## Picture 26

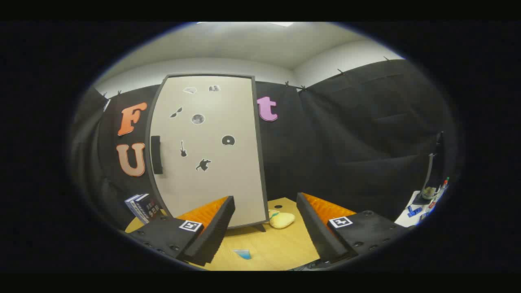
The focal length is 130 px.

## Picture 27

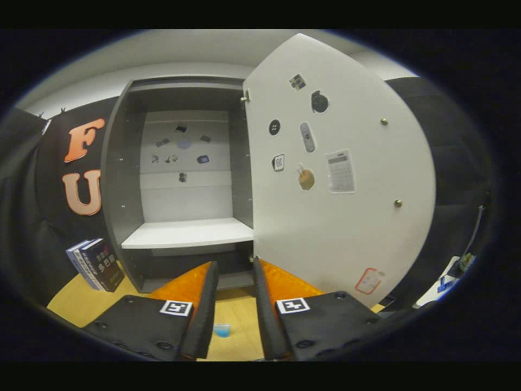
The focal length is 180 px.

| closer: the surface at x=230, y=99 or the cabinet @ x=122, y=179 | The cabinet @ x=122, y=179 |
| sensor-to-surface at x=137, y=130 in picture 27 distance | 506 mm |
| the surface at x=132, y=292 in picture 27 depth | 440 mm |
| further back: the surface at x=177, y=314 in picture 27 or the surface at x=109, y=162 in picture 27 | The surface at x=109, y=162 in picture 27 |
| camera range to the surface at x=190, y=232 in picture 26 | 59 mm |
